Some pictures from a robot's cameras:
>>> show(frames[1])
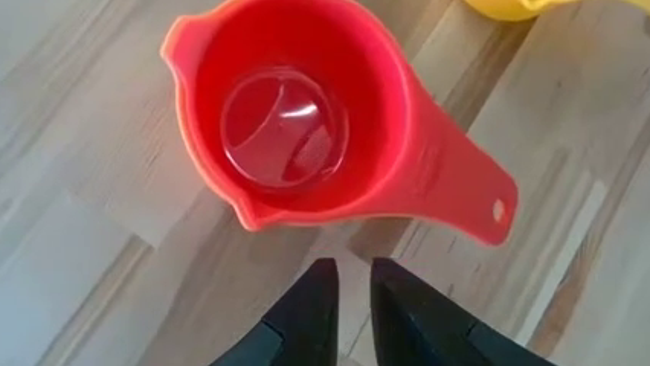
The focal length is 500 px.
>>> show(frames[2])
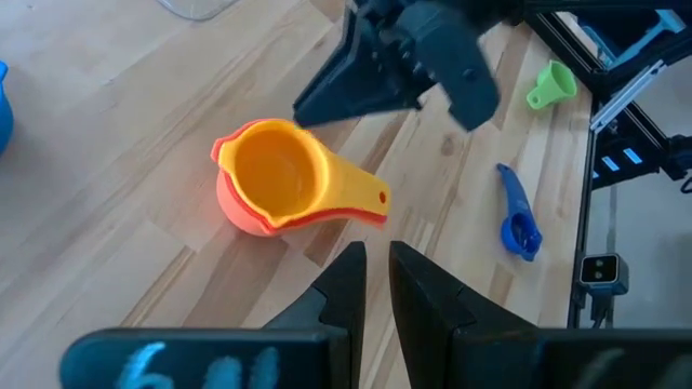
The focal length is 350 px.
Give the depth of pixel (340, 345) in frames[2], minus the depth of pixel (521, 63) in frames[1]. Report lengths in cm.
-22.8 centimetres
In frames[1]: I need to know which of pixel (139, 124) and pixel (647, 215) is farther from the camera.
pixel (647, 215)
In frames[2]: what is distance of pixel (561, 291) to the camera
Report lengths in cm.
45.4 centimetres
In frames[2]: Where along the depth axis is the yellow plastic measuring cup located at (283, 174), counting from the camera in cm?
27.8 centimetres
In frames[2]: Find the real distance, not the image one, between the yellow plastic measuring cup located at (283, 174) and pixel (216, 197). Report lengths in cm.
5.7 centimetres
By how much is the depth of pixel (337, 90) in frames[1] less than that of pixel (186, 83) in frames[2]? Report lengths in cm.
9.1 centimetres
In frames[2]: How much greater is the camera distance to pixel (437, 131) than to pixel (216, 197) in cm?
15.2 centimetres
